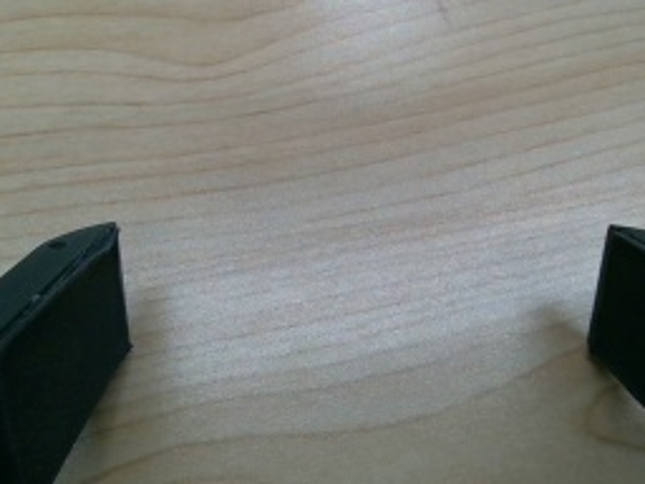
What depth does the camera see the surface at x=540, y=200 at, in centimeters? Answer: Around 11.3 centimeters.
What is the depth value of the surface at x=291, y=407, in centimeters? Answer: Close to 9.5 centimeters.
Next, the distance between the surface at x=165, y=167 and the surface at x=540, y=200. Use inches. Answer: 3.1 inches or so.
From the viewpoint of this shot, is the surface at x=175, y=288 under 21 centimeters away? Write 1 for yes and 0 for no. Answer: 1
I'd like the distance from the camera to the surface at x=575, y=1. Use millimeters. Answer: 139 millimeters, roughly.
